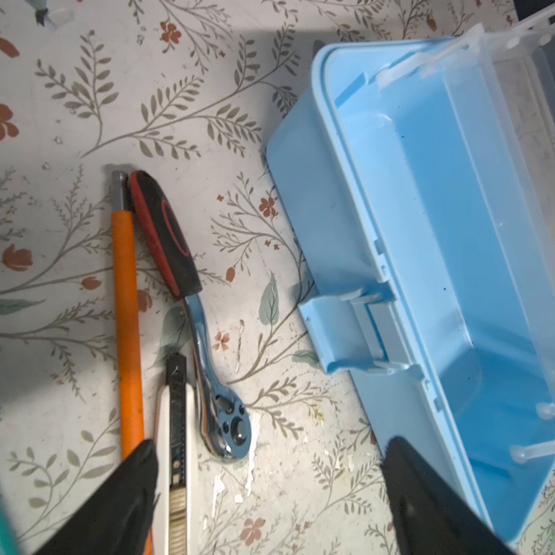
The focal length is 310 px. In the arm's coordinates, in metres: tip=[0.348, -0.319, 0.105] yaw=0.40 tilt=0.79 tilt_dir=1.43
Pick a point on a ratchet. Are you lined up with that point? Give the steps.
Ratchet: at (226, 430)
Spot straight below the gripper: (203, 412)
Offset right in the picture: about 0.011 m
Offset up in the picture: about -0.008 m
Picture right, in the arm's axes = (cos(yaw), sin(yaw)) = (cos(0.40), sin(0.40)) = (0.921, 0.389)
Picture up, in the arm's axes = (-sin(yaw), cos(yaw)) = (-0.389, 0.921)
Move = offset right * picture right + offset up * picture up = 0.011 * (0.921, 0.389) + (-0.008) * (-0.389, 0.921) = (0.013, -0.003) m
New position = tip + move = (0.348, -0.319) + (0.013, -0.003) = (0.361, -0.322) m
Distance to move = sqrt(0.013^2 + (-0.003)^2) = 0.013 m
Lined up (within 0.02 m)? 0.013 < 0.02, so yes
